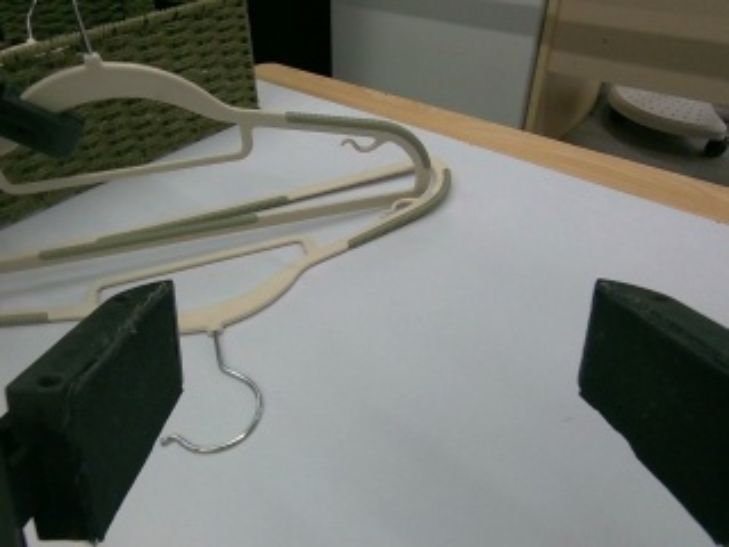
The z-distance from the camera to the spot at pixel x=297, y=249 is thirty-five centimetres.
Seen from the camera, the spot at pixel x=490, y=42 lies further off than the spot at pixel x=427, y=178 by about one hundred four centimetres.
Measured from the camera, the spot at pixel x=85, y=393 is six centimetres away.
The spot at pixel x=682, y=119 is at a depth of one hundred sixty-two centimetres.
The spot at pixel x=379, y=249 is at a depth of thirty-five centimetres.
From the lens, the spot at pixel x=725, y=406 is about seven centimetres away.
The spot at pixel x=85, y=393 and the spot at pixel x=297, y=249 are twenty-nine centimetres apart.
